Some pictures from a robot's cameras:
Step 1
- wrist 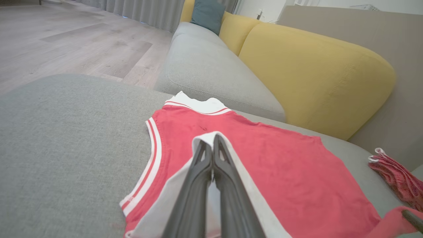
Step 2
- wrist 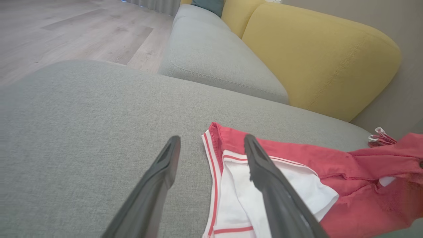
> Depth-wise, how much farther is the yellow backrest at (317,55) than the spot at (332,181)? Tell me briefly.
Close to 15.8 in.
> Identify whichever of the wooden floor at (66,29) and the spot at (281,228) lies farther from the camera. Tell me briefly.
Looks like the wooden floor at (66,29).
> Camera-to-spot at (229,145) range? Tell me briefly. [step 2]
The camera is 9.1 in from the spot at (229,145).
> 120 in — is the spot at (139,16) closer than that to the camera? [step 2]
yes
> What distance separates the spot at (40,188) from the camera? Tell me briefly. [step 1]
5.9 in or so.
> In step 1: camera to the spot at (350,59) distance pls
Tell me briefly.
22.1 in or so.
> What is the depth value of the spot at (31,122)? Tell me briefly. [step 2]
Estimated at 7.8 in.
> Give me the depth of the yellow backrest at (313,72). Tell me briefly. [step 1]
Approximately 26.4 in.
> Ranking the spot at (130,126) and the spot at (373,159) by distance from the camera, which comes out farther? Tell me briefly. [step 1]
It's the spot at (373,159).
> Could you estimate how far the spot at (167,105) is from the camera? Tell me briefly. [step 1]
It's about 12.6 in away.
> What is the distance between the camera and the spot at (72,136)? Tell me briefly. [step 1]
8.3 in from the camera.
